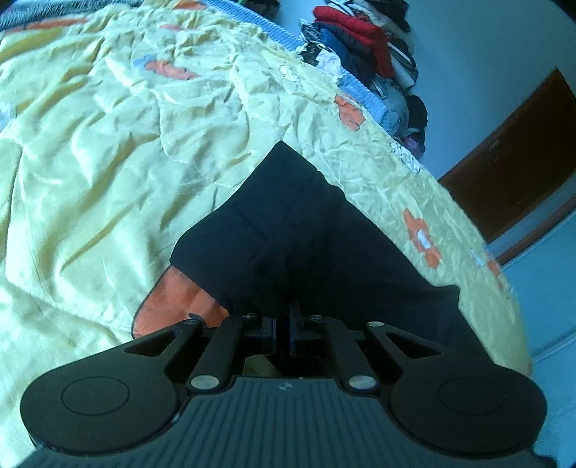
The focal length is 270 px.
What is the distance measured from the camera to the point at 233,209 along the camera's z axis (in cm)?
19.3

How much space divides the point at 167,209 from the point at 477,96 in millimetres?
2599

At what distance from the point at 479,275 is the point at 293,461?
0.603 meters

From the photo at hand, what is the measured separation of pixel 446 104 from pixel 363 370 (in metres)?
2.545

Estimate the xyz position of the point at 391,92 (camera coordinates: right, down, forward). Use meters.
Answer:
(0.778, -1.104, 1.635)

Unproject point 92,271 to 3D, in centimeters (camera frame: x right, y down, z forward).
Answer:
(-10.4, 1.5, 11.6)

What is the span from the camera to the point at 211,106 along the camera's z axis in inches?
9.58

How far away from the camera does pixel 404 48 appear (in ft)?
4.846

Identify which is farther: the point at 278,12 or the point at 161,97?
the point at 278,12

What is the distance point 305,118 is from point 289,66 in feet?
0.856

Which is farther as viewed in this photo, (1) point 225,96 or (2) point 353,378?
(1) point 225,96

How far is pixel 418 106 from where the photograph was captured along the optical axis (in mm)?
1873

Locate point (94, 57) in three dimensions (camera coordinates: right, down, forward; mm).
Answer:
(-211, -205, 183)

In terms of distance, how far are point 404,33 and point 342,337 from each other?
2.369m

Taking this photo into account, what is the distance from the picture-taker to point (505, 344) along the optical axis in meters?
0.390

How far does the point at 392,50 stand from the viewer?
1.426m

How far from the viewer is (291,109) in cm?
34.1

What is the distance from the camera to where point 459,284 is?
0.374 meters

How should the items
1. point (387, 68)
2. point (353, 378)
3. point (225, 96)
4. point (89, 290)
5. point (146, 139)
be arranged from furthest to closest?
point (387, 68)
point (225, 96)
point (146, 139)
point (89, 290)
point (353, 378)

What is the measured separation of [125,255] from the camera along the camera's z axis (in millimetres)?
132

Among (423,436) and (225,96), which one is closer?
(423,436)

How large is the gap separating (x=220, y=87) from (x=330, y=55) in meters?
0.650

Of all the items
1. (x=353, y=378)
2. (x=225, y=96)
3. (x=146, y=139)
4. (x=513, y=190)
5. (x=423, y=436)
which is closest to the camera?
(x=423, y=436)
